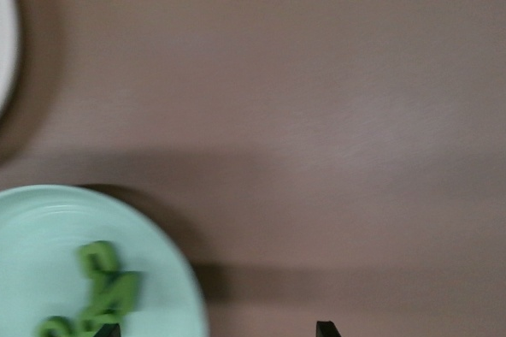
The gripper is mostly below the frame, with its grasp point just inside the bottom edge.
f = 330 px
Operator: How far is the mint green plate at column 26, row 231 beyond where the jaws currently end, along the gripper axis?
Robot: 7.6 centimetres.
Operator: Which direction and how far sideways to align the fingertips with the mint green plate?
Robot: 14.2 centimetres to the left, more or less.
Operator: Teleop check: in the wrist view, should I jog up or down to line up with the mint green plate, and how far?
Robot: Moving 3.4 centimetres up aligns it.
